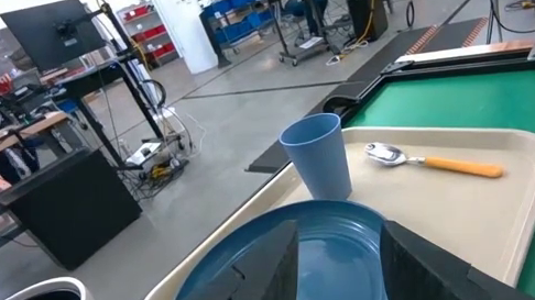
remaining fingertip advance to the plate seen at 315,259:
25.3 centimeters
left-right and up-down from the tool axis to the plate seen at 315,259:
left by 0.1 centimeters; down by 17.7 centimeters
